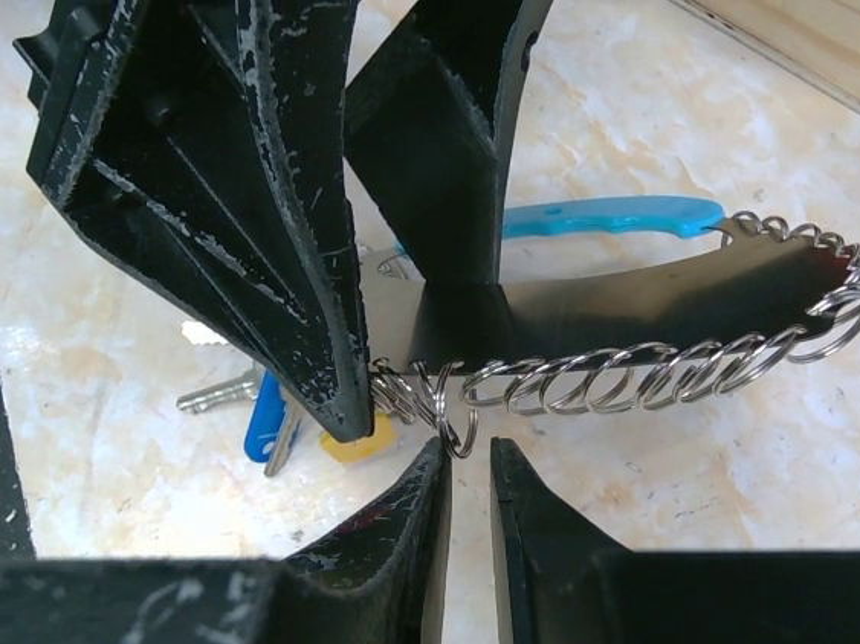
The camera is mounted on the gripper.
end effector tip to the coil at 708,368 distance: 58 mm
